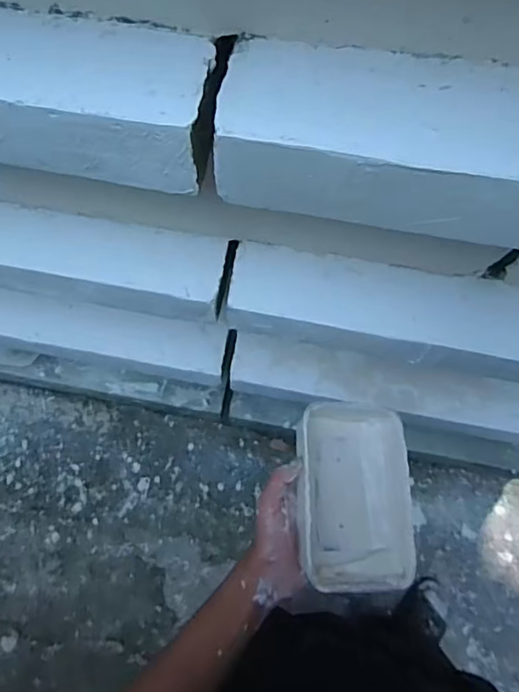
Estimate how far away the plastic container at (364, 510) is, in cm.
54.6
